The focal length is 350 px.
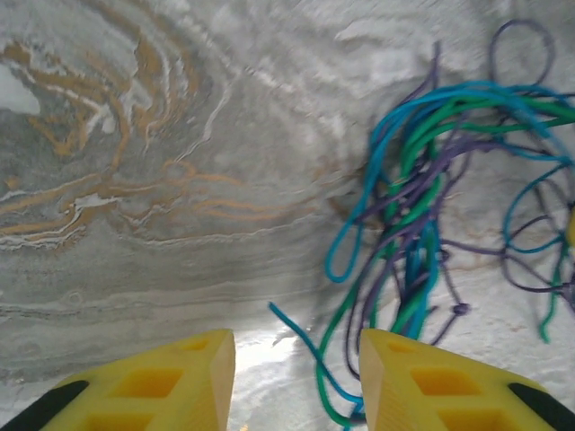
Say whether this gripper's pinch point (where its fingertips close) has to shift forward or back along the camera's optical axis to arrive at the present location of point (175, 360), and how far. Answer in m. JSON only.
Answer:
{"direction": "back", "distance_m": 0.021}

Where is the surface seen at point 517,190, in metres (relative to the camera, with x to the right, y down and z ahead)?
(0.116, -0.013, 0.180)

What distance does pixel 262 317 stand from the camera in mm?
122

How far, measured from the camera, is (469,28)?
15.9cm

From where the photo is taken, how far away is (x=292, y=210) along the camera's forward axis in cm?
12.5

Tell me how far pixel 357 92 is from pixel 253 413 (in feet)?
0.403

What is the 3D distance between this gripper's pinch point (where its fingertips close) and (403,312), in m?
0.041

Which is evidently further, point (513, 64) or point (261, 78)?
point (513, 64)

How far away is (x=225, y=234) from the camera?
114 mm

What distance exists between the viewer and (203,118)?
0.360 feet

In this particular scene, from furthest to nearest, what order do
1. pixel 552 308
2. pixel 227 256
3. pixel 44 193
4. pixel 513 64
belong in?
pixel 552 308 > pixel 513 64 > pixel 227 256 > pixel 44 193

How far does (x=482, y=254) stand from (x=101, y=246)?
163mm

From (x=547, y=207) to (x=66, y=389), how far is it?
0.225 meters

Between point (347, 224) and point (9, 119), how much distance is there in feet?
0.350

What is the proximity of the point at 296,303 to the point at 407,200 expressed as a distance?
5.5 cm

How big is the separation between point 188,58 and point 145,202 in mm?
46

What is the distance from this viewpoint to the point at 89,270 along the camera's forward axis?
3.86 inches

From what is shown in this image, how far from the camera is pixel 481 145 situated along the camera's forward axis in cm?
15.2

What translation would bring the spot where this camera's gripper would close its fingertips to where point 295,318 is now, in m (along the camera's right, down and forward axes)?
(0.000, 0.002, 0.034)

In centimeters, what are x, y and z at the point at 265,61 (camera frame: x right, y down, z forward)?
(-0.9, -5.2, 11.8)

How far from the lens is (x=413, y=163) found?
13.7 centimetres

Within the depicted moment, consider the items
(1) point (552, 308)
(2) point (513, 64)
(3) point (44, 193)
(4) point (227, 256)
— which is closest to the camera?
(3) point (44, 193)

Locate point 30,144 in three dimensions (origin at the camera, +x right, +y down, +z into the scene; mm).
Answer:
(-68, -19, 91)

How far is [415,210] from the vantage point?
12.6 centimetres

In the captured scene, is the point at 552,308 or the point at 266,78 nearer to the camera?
the point at 266,78

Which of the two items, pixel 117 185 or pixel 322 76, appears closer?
pixel 117 185

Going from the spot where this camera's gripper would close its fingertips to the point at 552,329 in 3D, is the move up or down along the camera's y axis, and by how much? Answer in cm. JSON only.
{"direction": "down", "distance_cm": 3.0}
